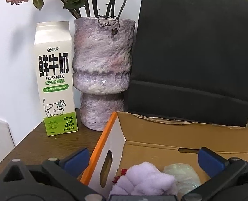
Along the optical axis, what's the offset from the black paper bag at (197, 58) to the surface at (73, 77) in inches? Digits only. 2.5
What depth does the camera see the mottled purple vase at (101, 69) at in inches? Digits only. 12.0
I want to know how far the fluffy lilac towel at (147, 180) is from the camera. (Unit: inches) Digits only. 6.4
Find the depth of the open cardboard box at (190, 135). (Unit: inches) Digits only. 12.2
Which is the closer of the two, the surface at (41, 109) or the surface at (24, 83)? surface at (41, 109)
Depth order question: does the milk carton at (56, 89) come after the surface at (215, 185) going away from the camera? True or false? True.
The surface at (116, 12) nearer to the lens than the surface at (226, 97)? True or false? False.
